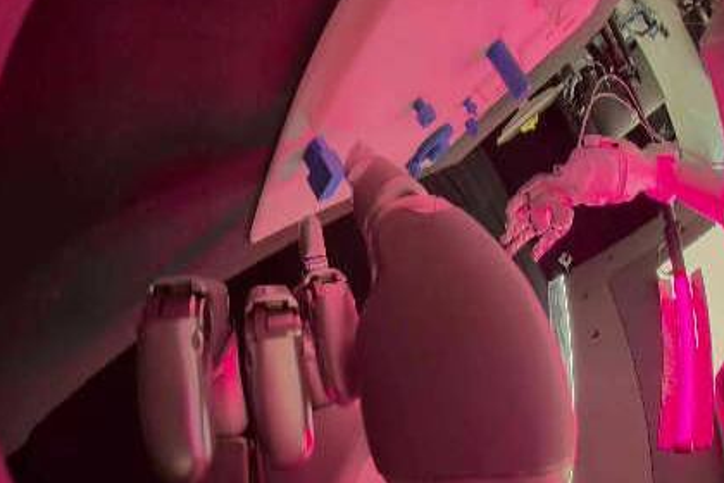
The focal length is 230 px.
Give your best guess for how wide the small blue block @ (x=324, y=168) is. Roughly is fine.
Just about 2 centimeters.
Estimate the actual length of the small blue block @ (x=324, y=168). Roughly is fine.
My estimate is 3 centimeters.
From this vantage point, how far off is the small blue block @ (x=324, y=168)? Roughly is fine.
Somewhere near 12 centimeters.
